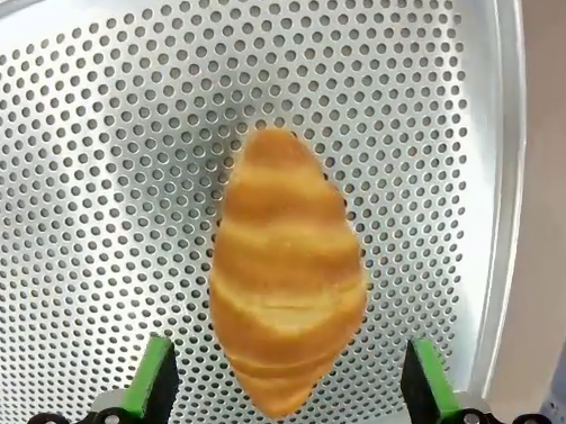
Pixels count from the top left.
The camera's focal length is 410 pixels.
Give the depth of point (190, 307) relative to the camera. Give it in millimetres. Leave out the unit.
203
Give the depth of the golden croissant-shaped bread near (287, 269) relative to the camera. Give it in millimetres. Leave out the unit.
149
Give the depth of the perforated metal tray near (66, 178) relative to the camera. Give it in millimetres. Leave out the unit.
173
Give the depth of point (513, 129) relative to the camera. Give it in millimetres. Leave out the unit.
180
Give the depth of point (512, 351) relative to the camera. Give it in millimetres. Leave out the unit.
246
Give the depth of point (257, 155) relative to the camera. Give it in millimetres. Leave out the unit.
152
